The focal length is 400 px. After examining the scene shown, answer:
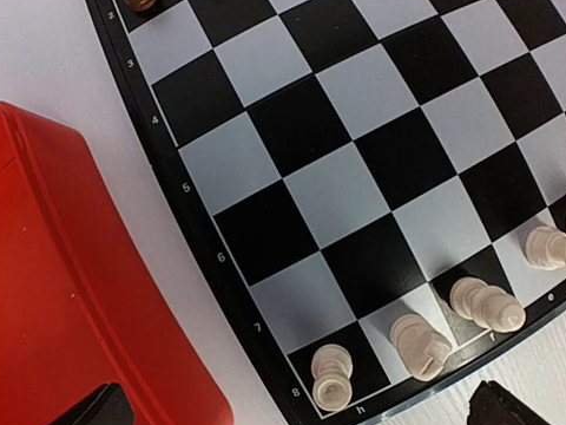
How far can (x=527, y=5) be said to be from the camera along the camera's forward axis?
148 mm

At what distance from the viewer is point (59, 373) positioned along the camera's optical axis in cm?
18.1

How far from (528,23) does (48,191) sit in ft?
0.711

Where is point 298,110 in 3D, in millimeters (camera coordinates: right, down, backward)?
(6, -41, -158)

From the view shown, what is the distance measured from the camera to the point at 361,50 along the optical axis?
0.511 feet

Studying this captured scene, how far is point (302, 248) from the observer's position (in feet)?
0.513

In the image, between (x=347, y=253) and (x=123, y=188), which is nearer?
(x=347, y=253)

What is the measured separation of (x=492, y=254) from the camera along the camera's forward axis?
0.148 meters

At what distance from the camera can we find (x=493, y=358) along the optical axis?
148 millimetres

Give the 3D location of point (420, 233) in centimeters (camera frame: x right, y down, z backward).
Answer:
(5.4, 0.8, -15.2)

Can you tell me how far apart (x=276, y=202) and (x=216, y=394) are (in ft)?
0.297

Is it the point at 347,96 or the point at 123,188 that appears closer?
the point at 347,96

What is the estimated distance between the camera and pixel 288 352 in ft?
0.511

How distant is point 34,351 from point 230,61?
0.181 meters

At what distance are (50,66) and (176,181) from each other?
0.368 ft

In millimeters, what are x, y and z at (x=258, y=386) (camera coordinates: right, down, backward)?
(-11, 79, -172)

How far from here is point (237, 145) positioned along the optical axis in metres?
0.160

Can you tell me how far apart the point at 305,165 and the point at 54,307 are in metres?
0.146

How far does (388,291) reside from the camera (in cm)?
15.2

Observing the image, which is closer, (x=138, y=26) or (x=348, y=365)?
(x=348, y=365)
